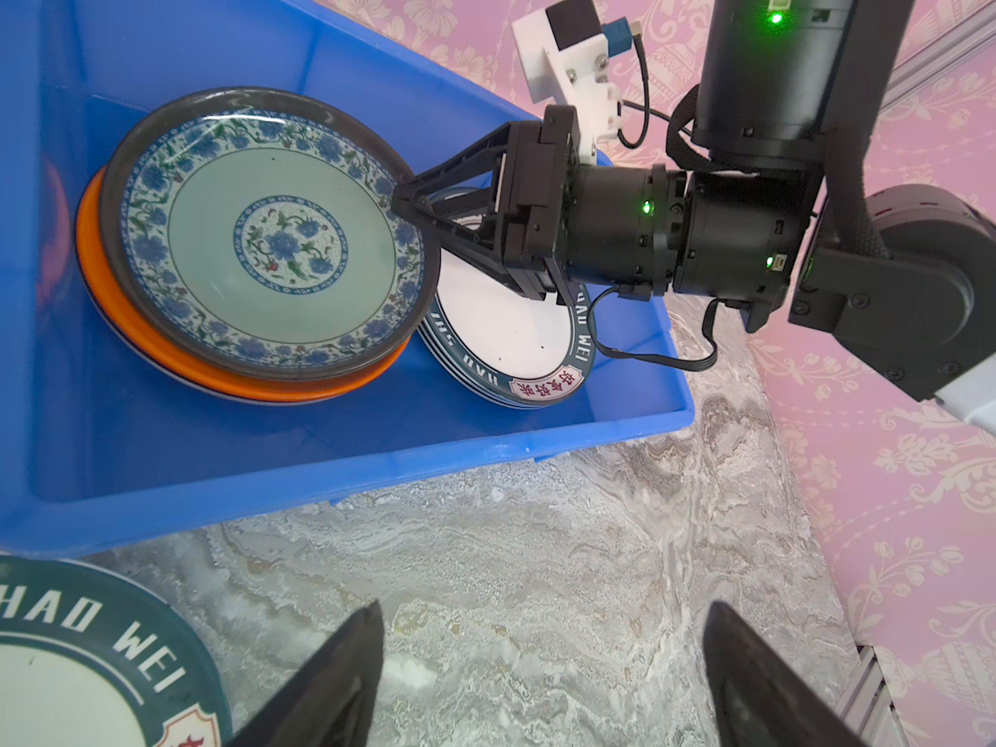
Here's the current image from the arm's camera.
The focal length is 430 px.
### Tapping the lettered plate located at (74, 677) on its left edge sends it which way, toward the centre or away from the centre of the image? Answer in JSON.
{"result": "toward the centre"}

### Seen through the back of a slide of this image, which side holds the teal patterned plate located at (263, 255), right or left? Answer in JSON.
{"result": "right"}

